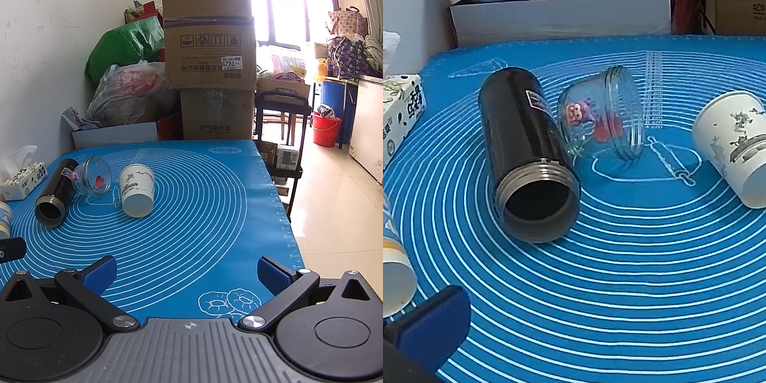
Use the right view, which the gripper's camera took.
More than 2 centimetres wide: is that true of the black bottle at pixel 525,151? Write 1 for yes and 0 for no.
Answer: 1
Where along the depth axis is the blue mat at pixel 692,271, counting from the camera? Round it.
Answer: 31 centimetres.
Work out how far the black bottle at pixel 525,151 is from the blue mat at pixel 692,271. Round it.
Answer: 14 centimetres.
